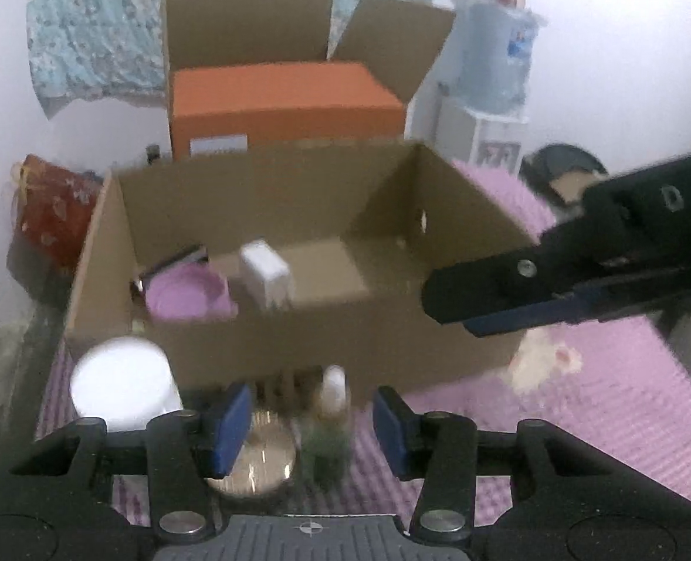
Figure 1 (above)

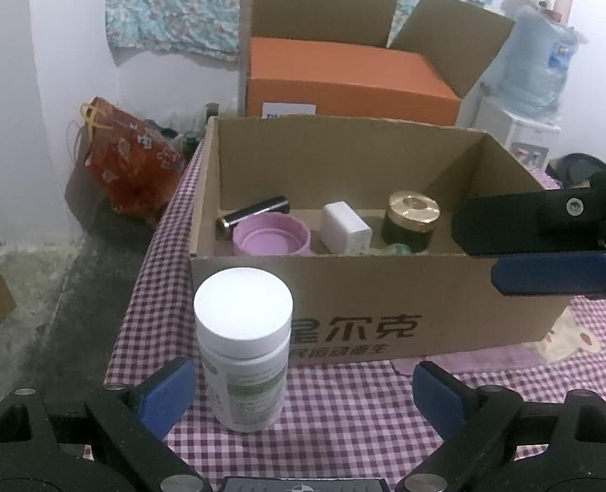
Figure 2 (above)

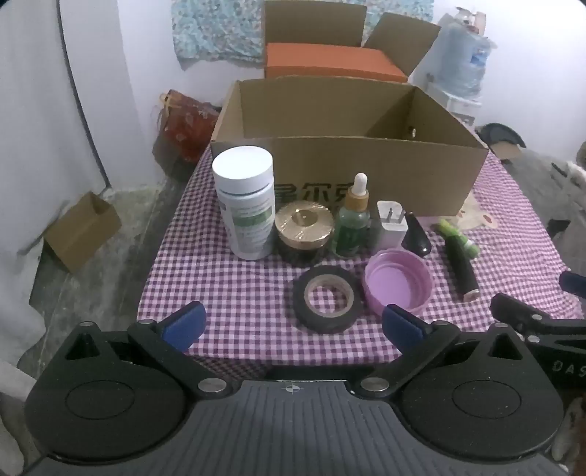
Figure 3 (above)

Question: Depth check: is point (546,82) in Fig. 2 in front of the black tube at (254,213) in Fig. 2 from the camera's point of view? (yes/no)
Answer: no

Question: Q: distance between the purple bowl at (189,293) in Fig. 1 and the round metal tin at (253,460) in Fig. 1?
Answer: About 0.188 m apart.

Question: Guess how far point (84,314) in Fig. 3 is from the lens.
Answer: 0.676 m from the camera.

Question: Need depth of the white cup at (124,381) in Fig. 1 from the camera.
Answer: About 0.180 m from the camera.

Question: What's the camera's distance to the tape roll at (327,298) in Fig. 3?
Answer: Close to 0.249 m.

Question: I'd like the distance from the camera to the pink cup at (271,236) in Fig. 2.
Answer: Roughly 0.395 m.

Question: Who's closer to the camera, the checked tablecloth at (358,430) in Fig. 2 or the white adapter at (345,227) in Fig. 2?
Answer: The checked tablecloth is the nearer one.

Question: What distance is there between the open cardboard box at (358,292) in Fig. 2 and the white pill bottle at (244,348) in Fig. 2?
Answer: It's about 0.088 m.

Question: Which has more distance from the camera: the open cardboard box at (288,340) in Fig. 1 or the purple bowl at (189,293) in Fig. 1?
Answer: That would be the purple bowl.

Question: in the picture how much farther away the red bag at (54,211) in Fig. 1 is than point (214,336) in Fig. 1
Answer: It's 0.616 m farther away.

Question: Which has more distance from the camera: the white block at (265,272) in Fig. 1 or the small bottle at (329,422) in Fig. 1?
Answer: The white block, I'd say.

